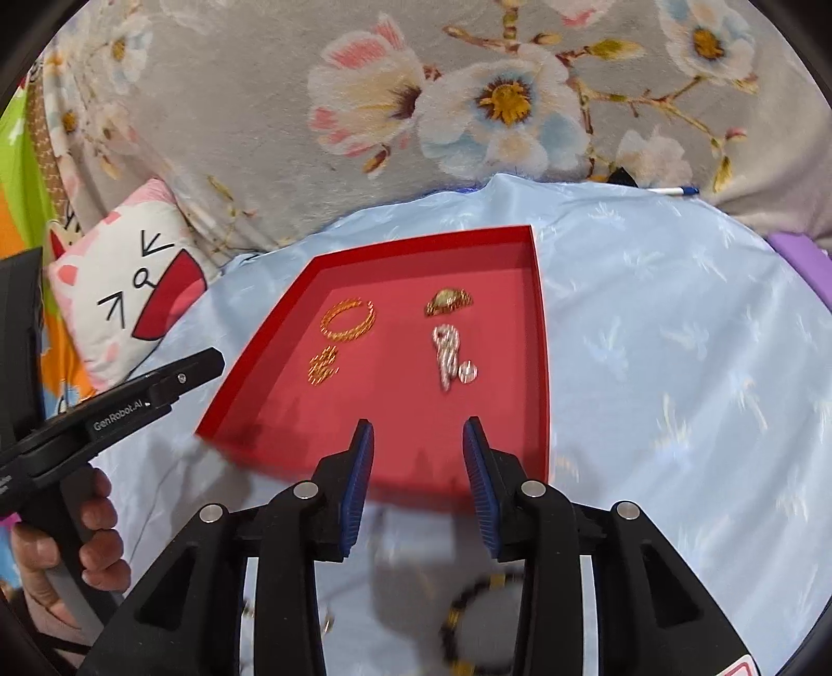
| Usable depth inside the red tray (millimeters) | 41 millimeters |
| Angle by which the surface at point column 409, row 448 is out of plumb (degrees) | 89° |
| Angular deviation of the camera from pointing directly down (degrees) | 48° |
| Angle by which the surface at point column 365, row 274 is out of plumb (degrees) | 6° |
